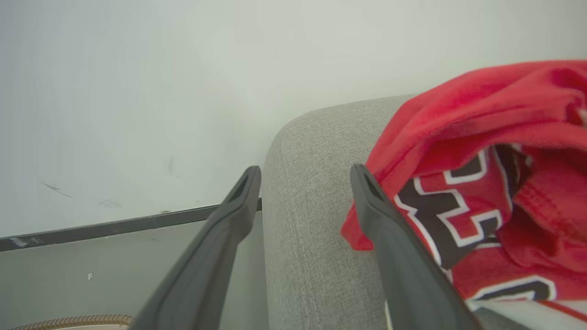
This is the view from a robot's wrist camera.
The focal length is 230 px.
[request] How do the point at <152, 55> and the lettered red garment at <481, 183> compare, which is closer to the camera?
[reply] lettered red garment at <481, 183>
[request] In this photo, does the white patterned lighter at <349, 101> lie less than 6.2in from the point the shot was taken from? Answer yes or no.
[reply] Not in view.
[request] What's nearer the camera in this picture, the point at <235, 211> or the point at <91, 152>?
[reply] point at <235, 211>
